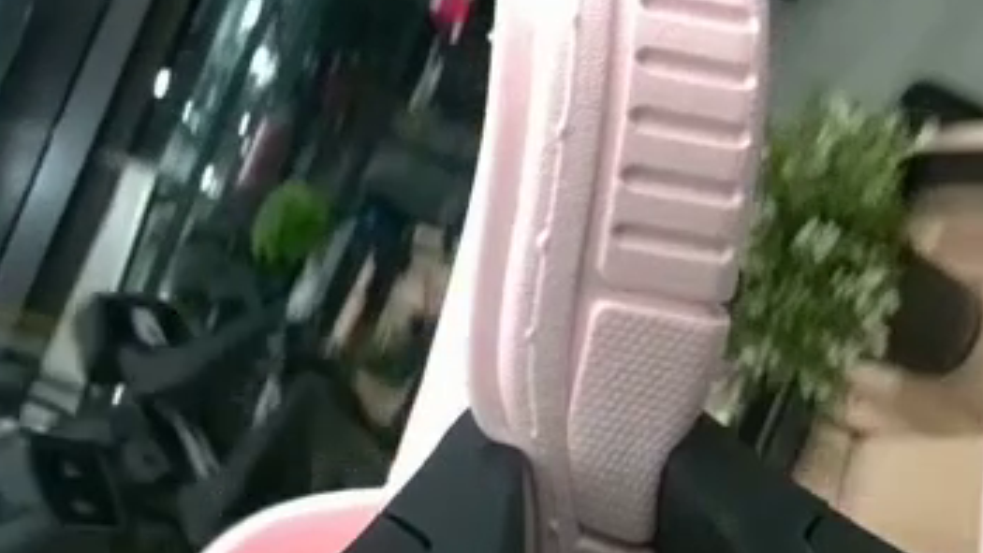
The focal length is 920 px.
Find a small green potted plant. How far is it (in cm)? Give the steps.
Location: (846, 298)
Edge pixels: (778, 125), (862, 357)
Size in the image = √((862 - 778)² + (357 - 125)²) = 247 px
Actual size ≈ 12.3 cm
Depth = focal length · actual size / size in the image = 920 · 12.3 / 247 = 45.8 cm
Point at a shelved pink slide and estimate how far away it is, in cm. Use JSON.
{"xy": [579, 338], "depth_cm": 8.7}
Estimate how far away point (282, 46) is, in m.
4.490
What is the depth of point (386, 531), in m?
0.072
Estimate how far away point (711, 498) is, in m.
0.078
